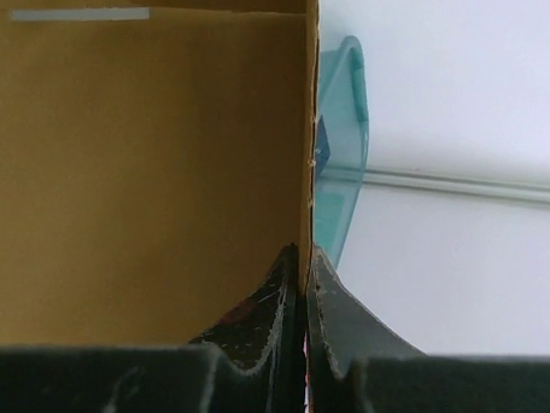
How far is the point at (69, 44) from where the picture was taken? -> 14 cm
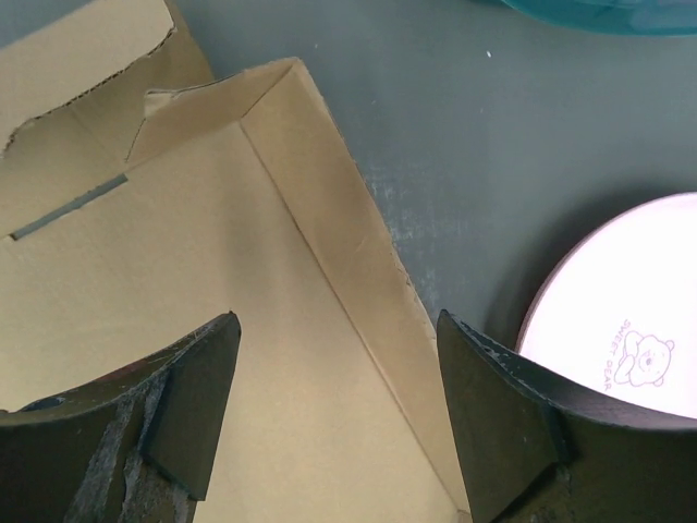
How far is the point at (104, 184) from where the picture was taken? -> 20 cm
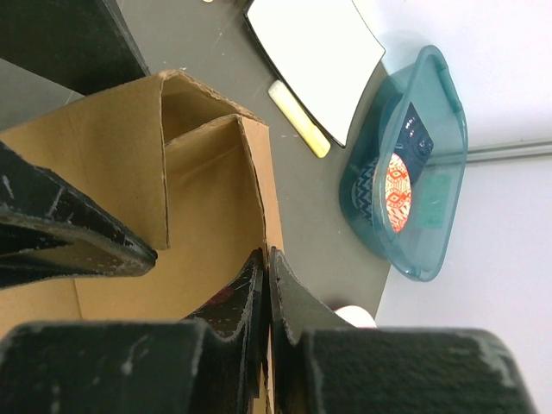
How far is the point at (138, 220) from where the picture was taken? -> 12 cm
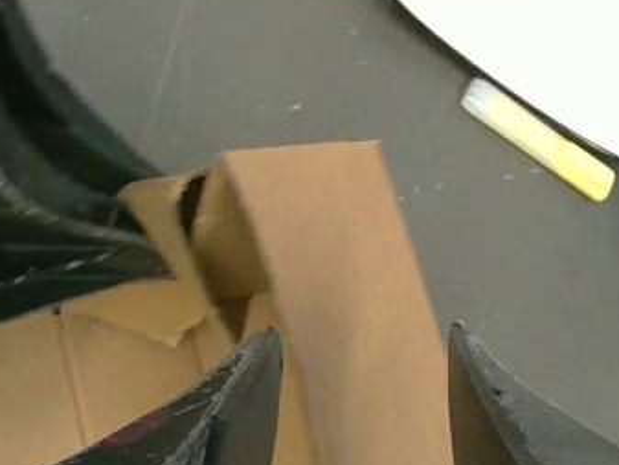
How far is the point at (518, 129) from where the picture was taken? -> 45 cm
